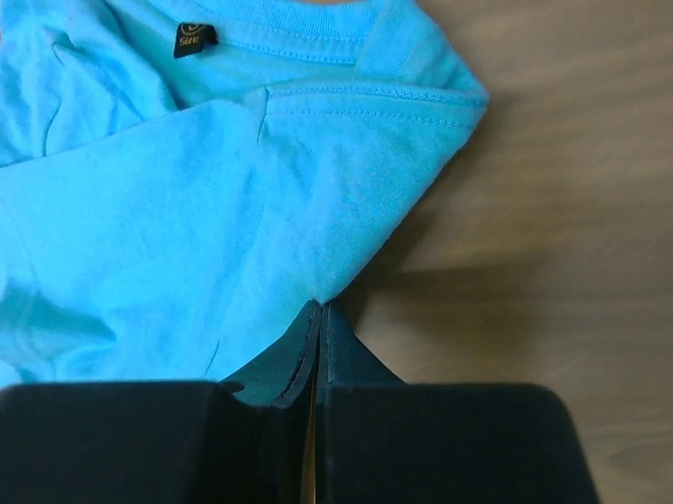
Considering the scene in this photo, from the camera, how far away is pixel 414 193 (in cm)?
14.1

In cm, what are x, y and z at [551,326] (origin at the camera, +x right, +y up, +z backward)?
(7.7, -2.6, -14.9)

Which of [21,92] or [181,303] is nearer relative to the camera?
[181,303]

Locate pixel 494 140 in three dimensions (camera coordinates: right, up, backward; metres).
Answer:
(0.055, 0.040, -0.145)

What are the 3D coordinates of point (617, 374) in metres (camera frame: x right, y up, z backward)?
(0.097, -0.042, -0.143)

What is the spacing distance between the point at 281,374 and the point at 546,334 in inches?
4.33

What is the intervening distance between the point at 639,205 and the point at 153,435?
0.502 feet

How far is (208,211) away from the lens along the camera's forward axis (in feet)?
0.598

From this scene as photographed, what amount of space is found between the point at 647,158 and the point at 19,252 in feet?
0.961

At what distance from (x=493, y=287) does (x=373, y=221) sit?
52mm

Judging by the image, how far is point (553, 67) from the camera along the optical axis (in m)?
0.135

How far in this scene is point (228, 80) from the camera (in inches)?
6.89

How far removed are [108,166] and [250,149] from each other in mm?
79

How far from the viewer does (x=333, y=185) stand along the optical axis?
0.146 m

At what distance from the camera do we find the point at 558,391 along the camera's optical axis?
151 millimetres

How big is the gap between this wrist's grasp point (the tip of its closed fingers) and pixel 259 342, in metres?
0.039

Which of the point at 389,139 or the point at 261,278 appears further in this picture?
the point at 261,278

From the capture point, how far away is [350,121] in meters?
0.146

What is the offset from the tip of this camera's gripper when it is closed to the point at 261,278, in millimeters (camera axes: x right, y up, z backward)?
(-26, 10, -17)

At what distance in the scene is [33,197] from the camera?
0.715 ft

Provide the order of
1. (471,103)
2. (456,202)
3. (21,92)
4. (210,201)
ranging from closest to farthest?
(471,103), (456,202), (210,201), (21,92)

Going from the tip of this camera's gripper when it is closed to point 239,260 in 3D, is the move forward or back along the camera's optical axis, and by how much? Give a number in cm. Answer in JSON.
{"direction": "forward", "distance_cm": 2.9}

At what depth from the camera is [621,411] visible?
0.144 meters

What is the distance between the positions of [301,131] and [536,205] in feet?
0.290

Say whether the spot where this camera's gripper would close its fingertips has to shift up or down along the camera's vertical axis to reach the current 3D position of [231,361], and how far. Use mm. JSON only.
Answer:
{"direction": "down", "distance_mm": 27}

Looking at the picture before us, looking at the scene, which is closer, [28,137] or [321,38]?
[321,38]

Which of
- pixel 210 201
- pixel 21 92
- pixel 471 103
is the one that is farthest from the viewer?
pixel 21 92
